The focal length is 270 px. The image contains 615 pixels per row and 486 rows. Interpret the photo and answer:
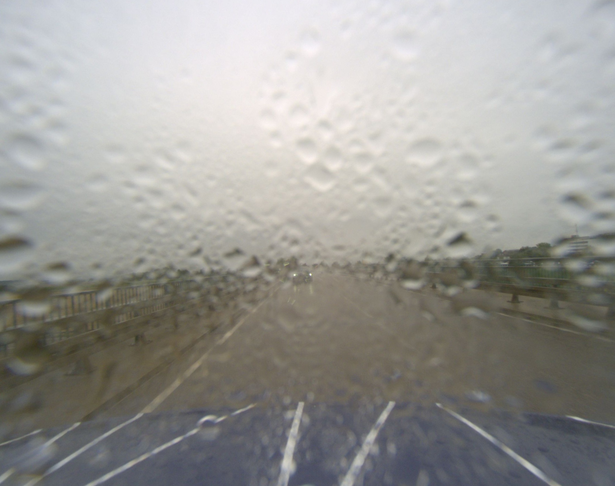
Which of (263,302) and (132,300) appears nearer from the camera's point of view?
(132,300)

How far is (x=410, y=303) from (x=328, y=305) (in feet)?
10.5

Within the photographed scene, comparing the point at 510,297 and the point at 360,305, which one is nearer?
the point at 510,297

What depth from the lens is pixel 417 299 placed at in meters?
11.4

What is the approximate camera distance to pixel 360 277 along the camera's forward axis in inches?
1113

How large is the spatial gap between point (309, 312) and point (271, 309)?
1.63 meters

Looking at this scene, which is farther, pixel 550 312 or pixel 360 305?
pixel 360 305

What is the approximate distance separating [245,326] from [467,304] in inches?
306

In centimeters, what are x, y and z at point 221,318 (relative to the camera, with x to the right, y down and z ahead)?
(-265, 233, 805)

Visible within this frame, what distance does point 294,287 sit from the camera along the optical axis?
754 inches

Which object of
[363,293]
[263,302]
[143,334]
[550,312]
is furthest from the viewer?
[363,293]

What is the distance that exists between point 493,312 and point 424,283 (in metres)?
6.01

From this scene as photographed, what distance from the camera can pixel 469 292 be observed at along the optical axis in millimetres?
12164

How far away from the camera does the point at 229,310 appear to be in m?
9.50

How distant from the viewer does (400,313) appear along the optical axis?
8.50 metres

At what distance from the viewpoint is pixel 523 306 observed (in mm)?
8396

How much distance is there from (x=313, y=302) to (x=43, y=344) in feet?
30.4

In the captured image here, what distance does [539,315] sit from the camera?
710cm

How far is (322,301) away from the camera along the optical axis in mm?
11479

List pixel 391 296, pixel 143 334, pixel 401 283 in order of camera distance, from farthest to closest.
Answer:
pixel 401 283 > pixel 391 296 > pixel 143 334

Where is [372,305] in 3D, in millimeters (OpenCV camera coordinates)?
(2496, 2426, 10212)

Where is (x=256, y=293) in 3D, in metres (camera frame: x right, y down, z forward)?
(-3.00, 2.95, 15.42)

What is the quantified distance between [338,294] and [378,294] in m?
2.03
